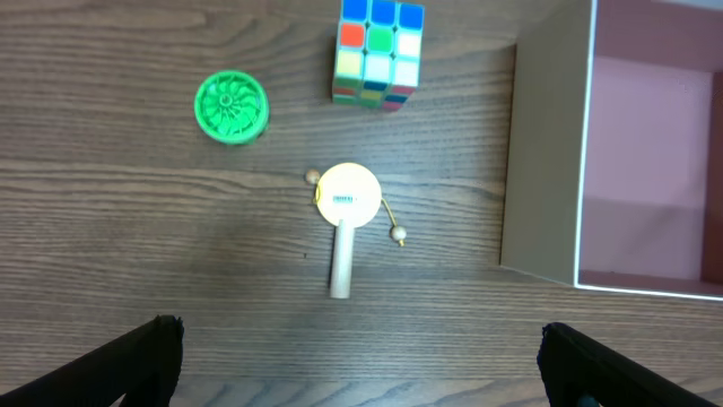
Putting the green toy into the spot the coloured puzzle cube @ [380, 23] currently occupies means moving it which way in the image, right or left?
right
If a robot asked for the rightmost of the green toy and the coloured puzzle cube @ [380, 23] picked the green toy, did it make a mistake?
yes
